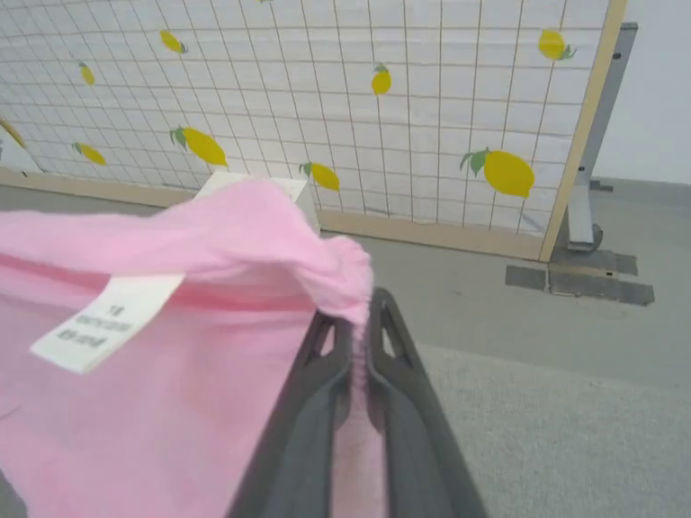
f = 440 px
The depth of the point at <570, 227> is 30.9 inches.
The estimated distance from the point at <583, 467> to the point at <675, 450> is 2.5 inches.
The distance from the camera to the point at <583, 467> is 11.4 inches.
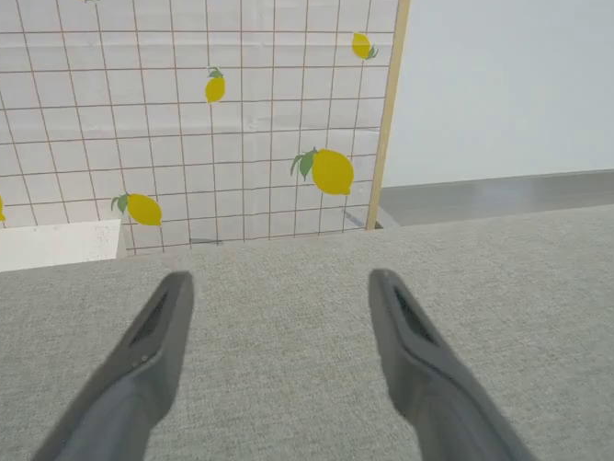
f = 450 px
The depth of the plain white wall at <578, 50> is 42.4 inches.
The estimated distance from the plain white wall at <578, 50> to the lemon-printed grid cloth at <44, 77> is 43.3 inches.
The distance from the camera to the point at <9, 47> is 22.2 inches.
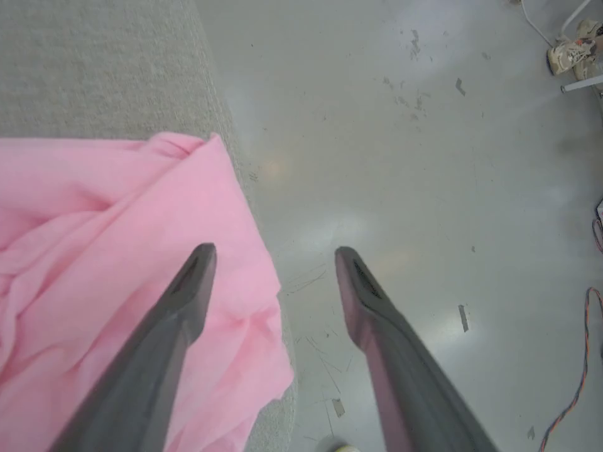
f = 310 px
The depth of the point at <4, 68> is 4.8 inches.
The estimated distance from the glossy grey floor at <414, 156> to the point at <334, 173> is 7.0 inches.
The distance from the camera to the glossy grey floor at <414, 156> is 21.9 inches.
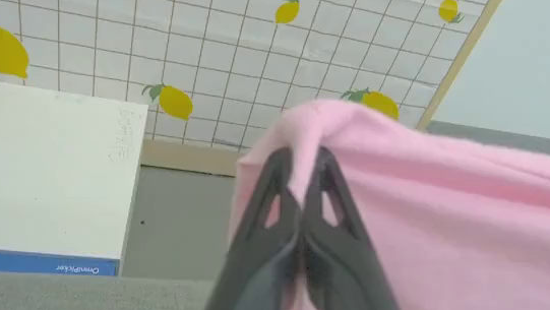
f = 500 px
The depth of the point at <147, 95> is 30.1 inches.
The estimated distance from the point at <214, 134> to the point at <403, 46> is 13.3 inches.
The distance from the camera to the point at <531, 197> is 6.1 inches.
